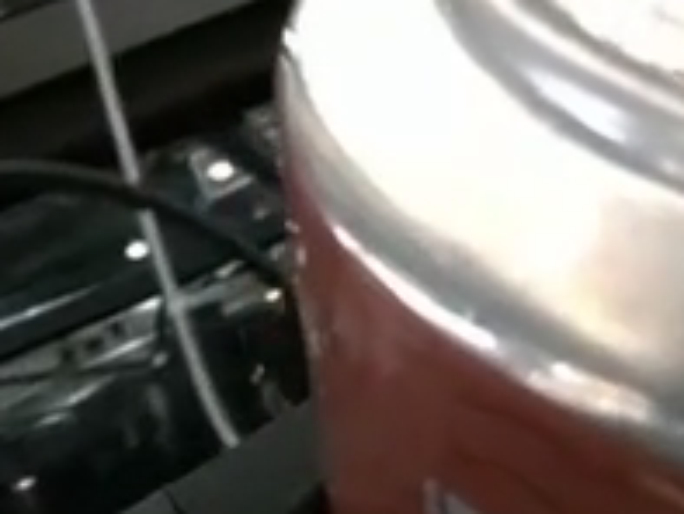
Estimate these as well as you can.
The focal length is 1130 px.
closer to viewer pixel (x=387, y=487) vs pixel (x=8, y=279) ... pixel (x=387, y=487)
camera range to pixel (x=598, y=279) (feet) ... 0.2
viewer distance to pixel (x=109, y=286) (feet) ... 11.9
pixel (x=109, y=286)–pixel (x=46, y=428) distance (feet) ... 1.5
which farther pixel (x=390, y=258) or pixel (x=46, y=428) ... pixel (x=46, y=428)
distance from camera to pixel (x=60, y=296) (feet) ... 12.1
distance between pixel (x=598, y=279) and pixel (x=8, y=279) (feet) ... 12.5
